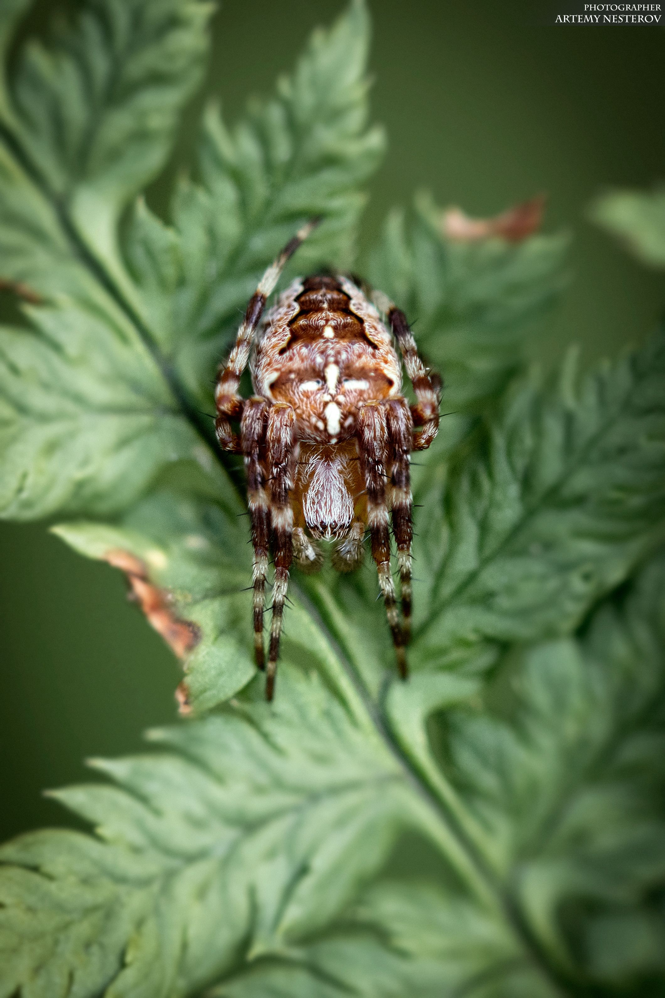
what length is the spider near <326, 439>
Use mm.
25 mm.

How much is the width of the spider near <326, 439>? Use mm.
11 mm.

